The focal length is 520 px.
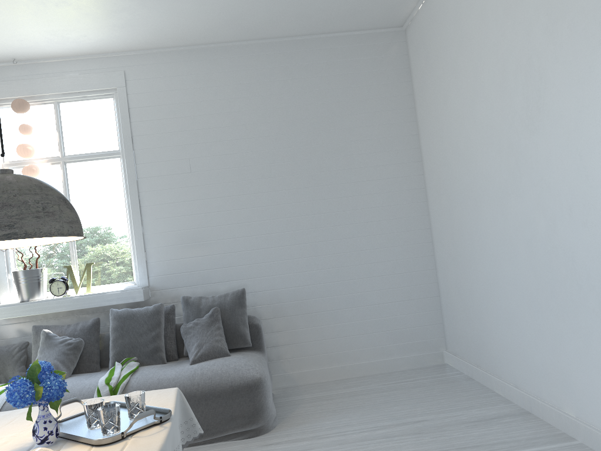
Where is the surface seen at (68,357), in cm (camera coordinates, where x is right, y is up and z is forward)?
(-206, -109, 463)

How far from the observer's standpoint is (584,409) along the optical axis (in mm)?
3217

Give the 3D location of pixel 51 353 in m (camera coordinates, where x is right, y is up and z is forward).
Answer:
(-2.20, -1.05, 4.61)

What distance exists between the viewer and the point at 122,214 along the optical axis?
216 inches

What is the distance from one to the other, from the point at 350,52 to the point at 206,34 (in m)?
1.54

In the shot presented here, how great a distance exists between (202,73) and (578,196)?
12.9 feet

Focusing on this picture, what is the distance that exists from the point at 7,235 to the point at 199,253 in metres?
3.45

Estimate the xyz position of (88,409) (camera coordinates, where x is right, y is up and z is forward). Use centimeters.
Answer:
(-95, -78, 234)

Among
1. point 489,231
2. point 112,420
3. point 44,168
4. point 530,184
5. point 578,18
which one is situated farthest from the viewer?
point 44,168

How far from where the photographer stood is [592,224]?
2931mm

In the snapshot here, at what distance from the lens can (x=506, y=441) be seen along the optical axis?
3.41m

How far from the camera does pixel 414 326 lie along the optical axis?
561cm

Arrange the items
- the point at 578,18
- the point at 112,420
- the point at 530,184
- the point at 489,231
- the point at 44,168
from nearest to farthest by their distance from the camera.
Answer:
the point at 112,420 → the point at 578,18 → the point at 530,184 → the point at 489,231 → the point at 44,168

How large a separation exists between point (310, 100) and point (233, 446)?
3528 millimetres

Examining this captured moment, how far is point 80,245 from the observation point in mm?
5430

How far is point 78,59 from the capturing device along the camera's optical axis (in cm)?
542

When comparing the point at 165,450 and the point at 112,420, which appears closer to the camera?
the point at 165,450

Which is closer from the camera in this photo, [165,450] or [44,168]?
[165,450]

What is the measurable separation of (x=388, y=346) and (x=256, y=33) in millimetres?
3567

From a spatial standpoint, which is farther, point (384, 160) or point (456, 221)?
point (384, 160)

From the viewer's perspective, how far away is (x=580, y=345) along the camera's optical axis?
3.18 metres

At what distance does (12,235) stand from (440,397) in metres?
3.64

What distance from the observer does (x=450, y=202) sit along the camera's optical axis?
16.4 ft
